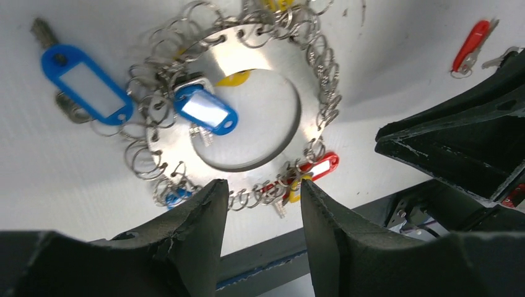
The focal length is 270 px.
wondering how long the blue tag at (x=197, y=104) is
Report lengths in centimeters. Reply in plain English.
Based on the photo, the length of the blue tag at (x=197, y=104) is estimated at 4.9 cm.
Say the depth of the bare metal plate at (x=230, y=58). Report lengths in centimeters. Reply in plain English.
The bare metal plate at (x=230, y=58) appears at a camera distance of 17.6 cm.
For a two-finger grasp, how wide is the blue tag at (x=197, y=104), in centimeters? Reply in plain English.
A gripper closing on the blue tag at (x=197, y=104) needs an opening of about 2.3 cm.
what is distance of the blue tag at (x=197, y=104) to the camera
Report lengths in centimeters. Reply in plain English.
Along the camera's viewing axis, the blue tag at (x=197, y=104) is 17.4 cm out.
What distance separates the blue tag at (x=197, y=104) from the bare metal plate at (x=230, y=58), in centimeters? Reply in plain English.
Between the blue tag at (x=197, y=104) and the bare metal plate at (x=230, y=58), the distance is 3.7 cm.
